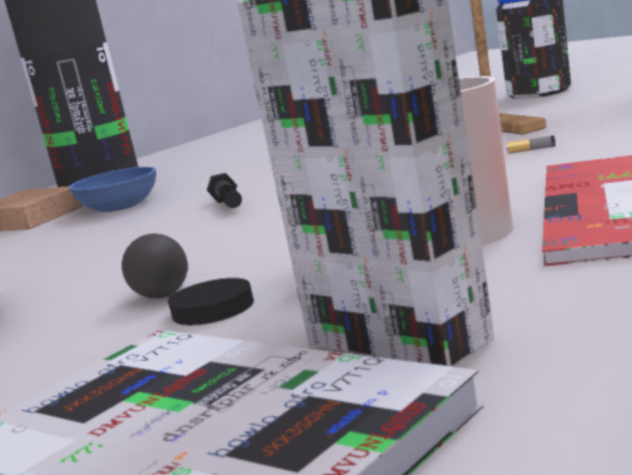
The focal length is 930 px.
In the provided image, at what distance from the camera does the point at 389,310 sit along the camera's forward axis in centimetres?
44.0

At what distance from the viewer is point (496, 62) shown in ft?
5.172

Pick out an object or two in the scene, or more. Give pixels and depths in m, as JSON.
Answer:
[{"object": "ball", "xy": [154, 266], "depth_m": 0.601}, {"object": "box", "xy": [24, 209], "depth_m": 0.921}]

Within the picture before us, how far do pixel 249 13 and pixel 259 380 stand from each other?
0.169m

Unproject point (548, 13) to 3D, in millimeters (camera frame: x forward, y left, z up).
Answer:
(1106, -276, 265)

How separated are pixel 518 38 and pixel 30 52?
21.72 inches

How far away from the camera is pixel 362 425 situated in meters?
0.353

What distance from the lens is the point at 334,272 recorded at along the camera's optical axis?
18.03 inches

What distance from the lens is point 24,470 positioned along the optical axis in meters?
0.374

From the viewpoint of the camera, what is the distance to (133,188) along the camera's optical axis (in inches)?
36.11

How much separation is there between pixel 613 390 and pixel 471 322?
0.082 meters

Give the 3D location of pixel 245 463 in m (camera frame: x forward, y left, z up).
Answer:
(0.343, 0.026, -0.083)

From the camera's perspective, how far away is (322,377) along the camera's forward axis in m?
0.404

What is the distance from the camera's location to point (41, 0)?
949 mm
